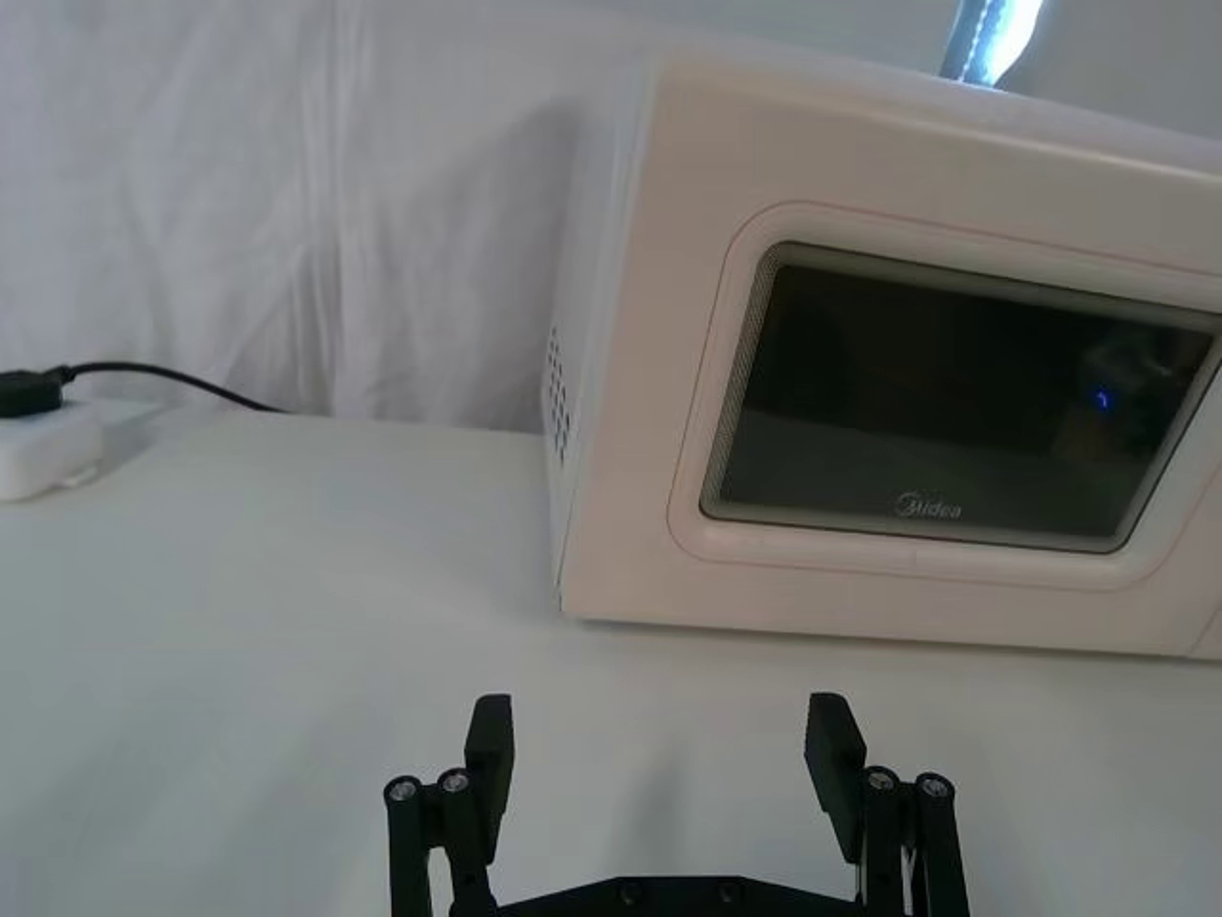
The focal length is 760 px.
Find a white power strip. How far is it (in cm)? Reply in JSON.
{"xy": [52, 447], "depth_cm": 39.9}
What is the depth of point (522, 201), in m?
0.57
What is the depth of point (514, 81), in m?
0.54
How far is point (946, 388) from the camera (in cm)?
32.9
